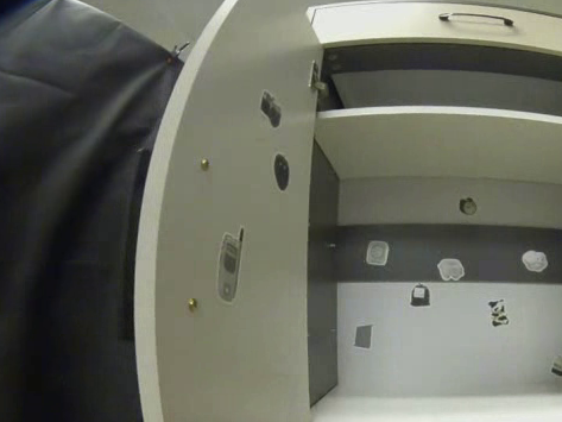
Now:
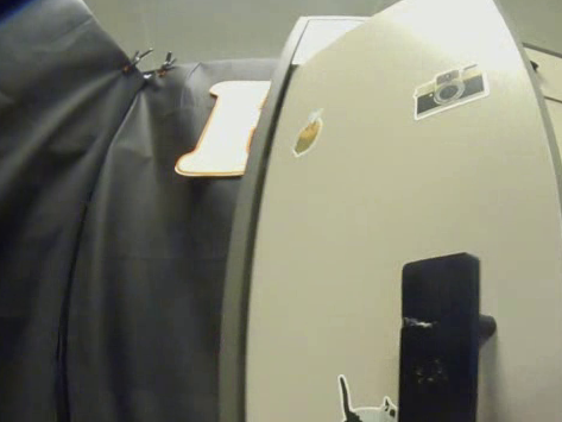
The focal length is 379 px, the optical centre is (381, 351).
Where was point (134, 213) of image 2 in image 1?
hidden
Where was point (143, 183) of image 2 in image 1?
hidden
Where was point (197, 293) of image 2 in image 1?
hidden
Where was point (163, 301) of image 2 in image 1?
hidden
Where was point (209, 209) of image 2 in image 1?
hidden
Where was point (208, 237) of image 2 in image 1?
hidden
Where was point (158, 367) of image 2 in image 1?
hidden
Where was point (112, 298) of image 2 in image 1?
hidden
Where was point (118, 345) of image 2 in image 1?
hidden
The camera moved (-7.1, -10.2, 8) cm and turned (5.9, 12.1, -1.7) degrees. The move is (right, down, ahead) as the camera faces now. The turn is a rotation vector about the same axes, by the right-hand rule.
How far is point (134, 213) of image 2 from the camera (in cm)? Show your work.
Same point in image 1: hidden, so can't triangulate
Estimated depth ≈ 60.4 cm
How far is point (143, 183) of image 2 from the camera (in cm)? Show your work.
Same point in image 1: hidden, so can't triangulate
Estimated depth ≈ 61.4 cm
